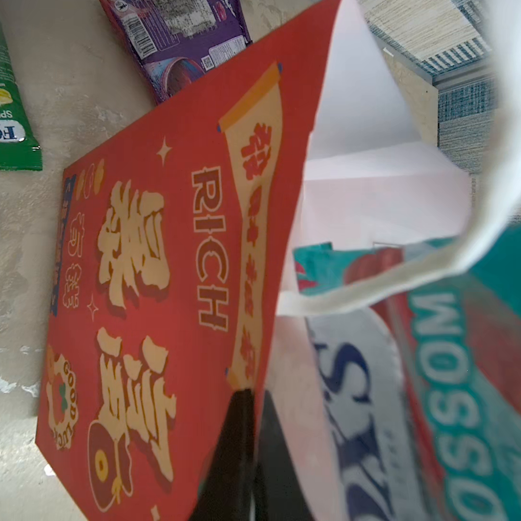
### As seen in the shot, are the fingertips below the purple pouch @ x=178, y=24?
yes

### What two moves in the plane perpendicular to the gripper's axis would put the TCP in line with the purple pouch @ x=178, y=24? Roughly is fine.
7 cm to the left; 11 cm up

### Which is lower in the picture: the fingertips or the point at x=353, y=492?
the point at x=353, y=492

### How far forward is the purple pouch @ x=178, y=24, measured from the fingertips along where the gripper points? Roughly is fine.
31 cm

